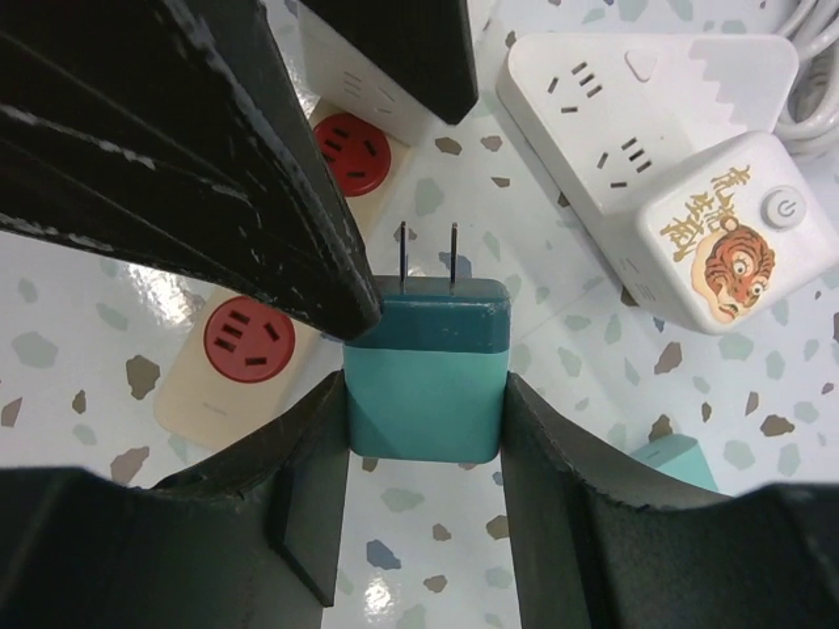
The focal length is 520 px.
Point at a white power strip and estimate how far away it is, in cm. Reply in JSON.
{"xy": [616, 118], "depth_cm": 23.7}
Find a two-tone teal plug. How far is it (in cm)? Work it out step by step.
Location: (426, 380)
Edges: (420, 461), (430, 276)
Span in pixels = √((430 - 420)² + (461 - 276)²) = 185 px
Actual span ≈ 4.7 cm
Depth = focal length × actual span / span in pixels = 520 × 4.7 / 185 = 13.2 cm
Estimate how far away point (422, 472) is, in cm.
25.2
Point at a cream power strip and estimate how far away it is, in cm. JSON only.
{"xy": [197, 387], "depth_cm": 21.1}
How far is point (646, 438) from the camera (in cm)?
27.0
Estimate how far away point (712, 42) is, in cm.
23.4
